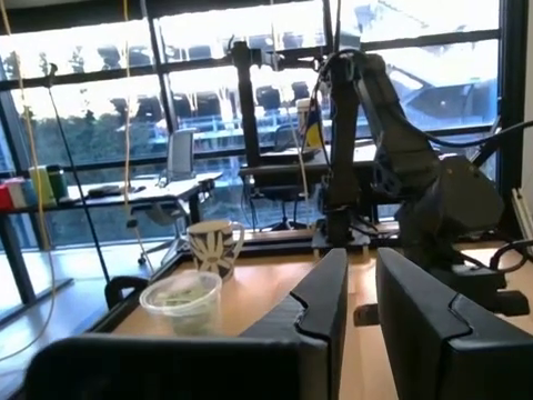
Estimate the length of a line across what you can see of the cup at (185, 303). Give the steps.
Physical size ~ 9.9 cm
Edge pixels: (140, 303), (219, 303)
Apparent size = 219 - 140 = 79 px
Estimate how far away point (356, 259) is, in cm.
74.1
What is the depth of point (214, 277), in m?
0.515
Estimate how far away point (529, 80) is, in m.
0.767
